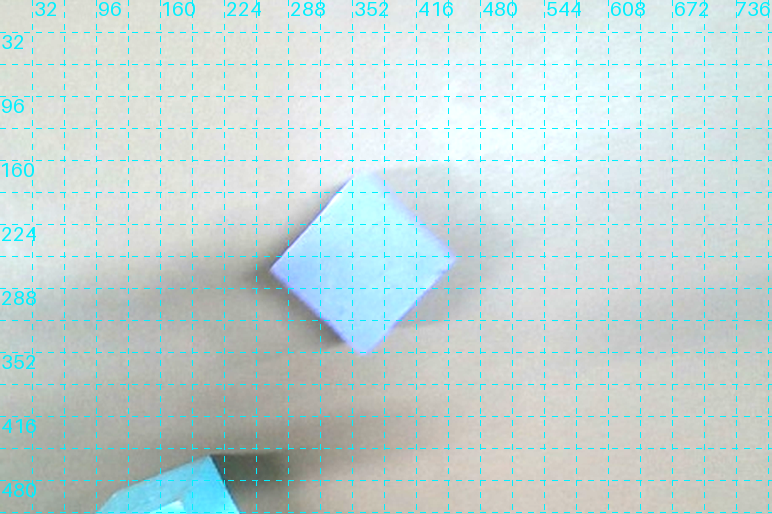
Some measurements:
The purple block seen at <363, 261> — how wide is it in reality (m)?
Approx. 0.059 meters.

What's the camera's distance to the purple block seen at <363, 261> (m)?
Approx. 0.293 meters.

